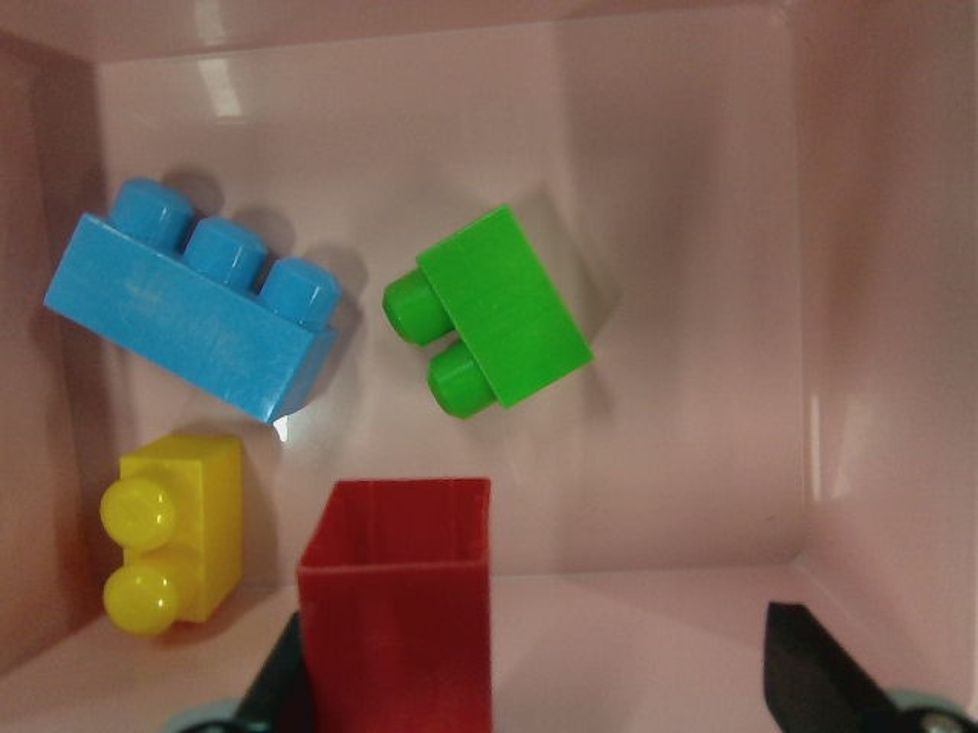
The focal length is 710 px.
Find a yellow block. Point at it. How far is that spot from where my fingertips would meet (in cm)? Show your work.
Where the fingertips would meet: pixel (544, 622), depth ≈ 16.0 cm
Yellow block: pixel (171, 510), depth ≈ 24.4 cm
Ahead = object depth - fingertip depth = 24.4 - 16.0 = 8.4 cm
Right of the fingertips ≈ -12.2 cm
Down from the fingertips ≈ -0.8 cm
Distance = √(ahead² + right² + down²) = √(8.4² + (-12.2)² + (-0.8)²) = 14.8 cm
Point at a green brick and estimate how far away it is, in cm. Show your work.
Position in the image: (480, 283)
Opposite edges: (438, 245), (525, 396)
Size in the image = √((525 - 438)² + (396 - 245)²) = 174 px
Real size ≈ 6.1 cm
Depth = focal length · real size / size in the image = 710 · 6.1 / 174 = 24.9 cm
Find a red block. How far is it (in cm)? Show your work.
Position in the image: (375, 671)
Opposite edges: (300, 608), (488, 605)
Size in the image = √((488 - 300)² + (608 - 605)²) = 188 px
Real size ≈ 3.2 cm
Depth = focal length · real size / size in the image = 710 · 3.2 / 188 = 12.1 cm
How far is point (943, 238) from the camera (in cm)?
19.6
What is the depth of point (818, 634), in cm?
12.8
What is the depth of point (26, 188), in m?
0.275
